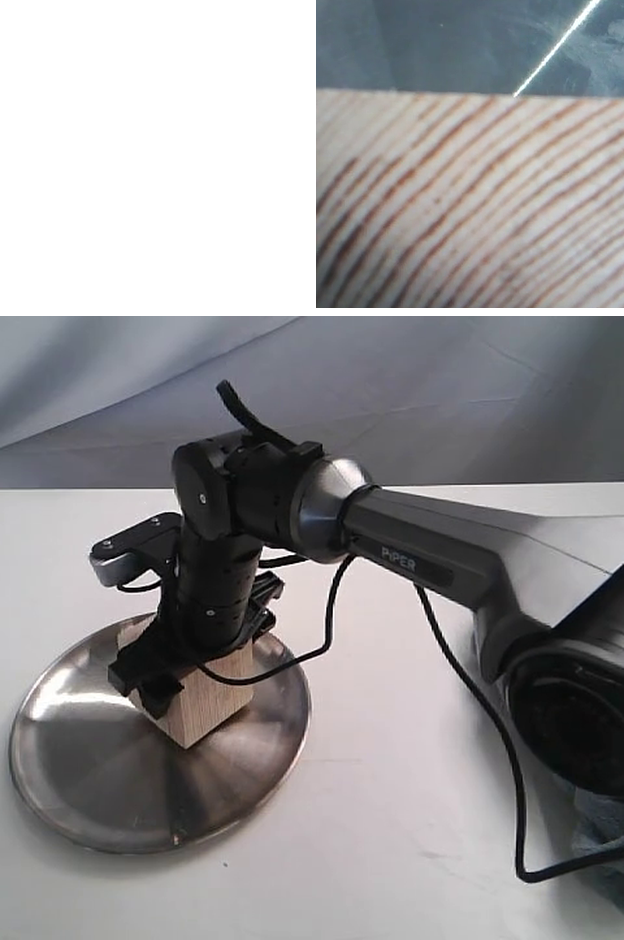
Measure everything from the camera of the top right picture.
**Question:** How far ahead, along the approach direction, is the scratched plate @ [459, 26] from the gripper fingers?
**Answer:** 4.9 cm.

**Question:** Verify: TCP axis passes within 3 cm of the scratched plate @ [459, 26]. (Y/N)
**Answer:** N.

